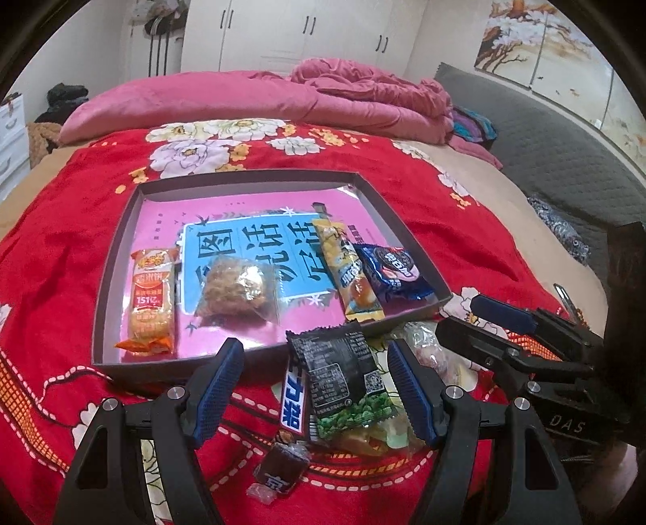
line length the orange cracker pack seen at (152,301) to the pink quilt seen at (342,101) (m) = 0.714
farthest of the dark wrapped candy seen at (281,471) and the yellow stick pack seen at (347,271) = yellow stick pack
the spot at pixel (175,284) depth (m) = 0.195
sensor-to-pink quilt seen at (342,101) distance (m) = 0.594
